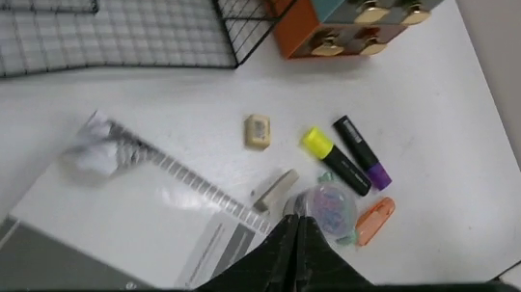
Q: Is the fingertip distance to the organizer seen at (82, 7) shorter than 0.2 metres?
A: no
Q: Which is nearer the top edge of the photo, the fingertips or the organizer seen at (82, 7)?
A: the organizer seen at (82, 7)
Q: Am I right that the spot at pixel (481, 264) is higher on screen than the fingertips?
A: no
